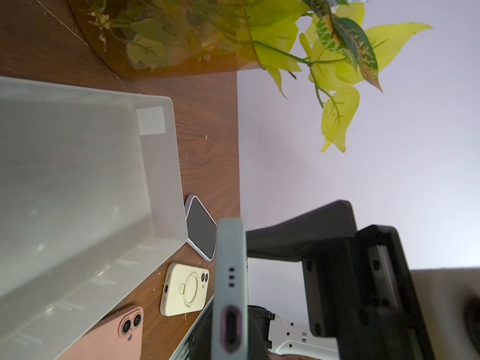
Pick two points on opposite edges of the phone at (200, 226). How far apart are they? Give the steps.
Physical size ≈ 11.1 cm
Opposite edges: (199, 199), (203, 257)
Size in pixels = √((203 − 199)² + (257 − 199)²) = 58 px
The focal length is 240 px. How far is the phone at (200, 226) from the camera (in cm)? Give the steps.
Depth = focal length × physical size / size in pixels = 240 × 11.1 / 58 = 45.9 cm
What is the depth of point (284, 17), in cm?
21.0
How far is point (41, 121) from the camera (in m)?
0.20
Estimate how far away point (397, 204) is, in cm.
61.8
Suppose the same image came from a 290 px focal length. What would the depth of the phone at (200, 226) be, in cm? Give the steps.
Depth = focal length × physical size / size in pixels = 290 × 11.1 / 58 = 55.5 cm
